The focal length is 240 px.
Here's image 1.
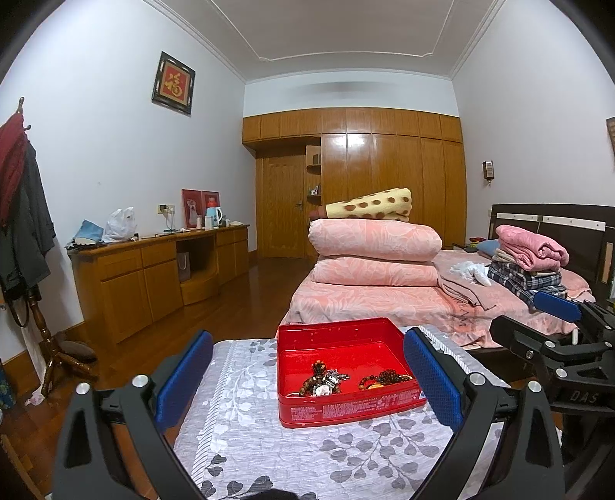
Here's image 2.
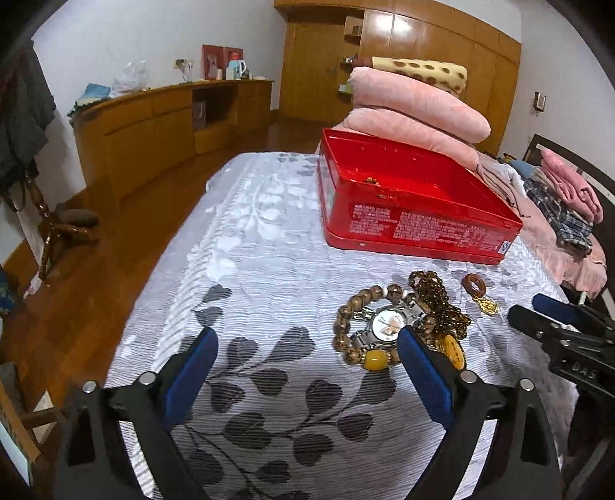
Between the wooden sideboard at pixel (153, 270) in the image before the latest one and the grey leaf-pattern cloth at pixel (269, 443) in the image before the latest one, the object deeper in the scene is the wooden sideboard.
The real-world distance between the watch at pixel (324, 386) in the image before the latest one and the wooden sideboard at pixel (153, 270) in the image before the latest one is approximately 1.59 m.
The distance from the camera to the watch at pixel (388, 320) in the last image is 0.15 m.
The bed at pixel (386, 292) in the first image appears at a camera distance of 1.01 m.
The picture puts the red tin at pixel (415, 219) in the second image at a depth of 0.20 m.
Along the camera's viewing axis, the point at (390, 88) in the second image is 0.71 m out.
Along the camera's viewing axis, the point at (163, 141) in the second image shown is 1.20 m out.
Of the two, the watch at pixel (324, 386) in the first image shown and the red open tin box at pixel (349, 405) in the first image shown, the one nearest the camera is the red open tin box.
